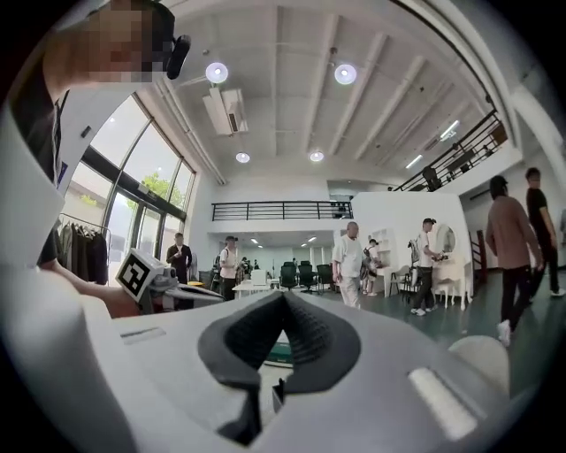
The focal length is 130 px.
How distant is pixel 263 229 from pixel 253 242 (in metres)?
1.519

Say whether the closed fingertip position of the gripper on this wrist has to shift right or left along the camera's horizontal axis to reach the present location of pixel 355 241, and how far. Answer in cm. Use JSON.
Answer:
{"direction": "right", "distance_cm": 119.6}

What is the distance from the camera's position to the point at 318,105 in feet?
12.581

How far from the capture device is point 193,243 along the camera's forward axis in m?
4.091

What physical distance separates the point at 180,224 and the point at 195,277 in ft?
6.062

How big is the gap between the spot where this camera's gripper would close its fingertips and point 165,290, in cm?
21.2

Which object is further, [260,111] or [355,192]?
[355,192]

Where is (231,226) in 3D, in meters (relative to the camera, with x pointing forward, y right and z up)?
(5.293, -2.167, -0.018)

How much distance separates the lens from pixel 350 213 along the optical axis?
18.858ft

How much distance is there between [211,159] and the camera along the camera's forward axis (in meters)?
4.399

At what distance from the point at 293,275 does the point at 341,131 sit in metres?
6.127

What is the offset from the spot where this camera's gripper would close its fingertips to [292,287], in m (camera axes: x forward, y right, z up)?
(4.104, 0.292, -1.999)

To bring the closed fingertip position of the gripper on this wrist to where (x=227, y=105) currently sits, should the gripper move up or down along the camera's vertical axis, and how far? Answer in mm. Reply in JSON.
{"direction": "up", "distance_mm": 3466}

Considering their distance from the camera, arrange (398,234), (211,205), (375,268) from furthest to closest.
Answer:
1. (211,205)
2. (375,268)
3. (398,234)

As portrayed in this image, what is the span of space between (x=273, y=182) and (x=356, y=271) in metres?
4.988

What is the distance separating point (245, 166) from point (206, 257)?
4.434 metres

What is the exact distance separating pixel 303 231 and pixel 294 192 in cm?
177.9

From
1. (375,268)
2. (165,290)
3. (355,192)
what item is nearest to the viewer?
(165,290)

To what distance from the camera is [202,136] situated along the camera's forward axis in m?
3.931

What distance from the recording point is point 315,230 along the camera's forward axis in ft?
17.386

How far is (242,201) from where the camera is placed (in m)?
5.586

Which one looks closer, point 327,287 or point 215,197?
point 327,287

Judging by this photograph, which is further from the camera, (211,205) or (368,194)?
(211,205)

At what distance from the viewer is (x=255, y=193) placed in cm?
568.3

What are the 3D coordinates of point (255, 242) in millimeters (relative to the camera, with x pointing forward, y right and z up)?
(6436, -1406, -849)

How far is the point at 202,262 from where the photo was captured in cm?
458.7

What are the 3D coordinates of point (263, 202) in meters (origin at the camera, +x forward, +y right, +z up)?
(5.570, -0.877, 0.997)
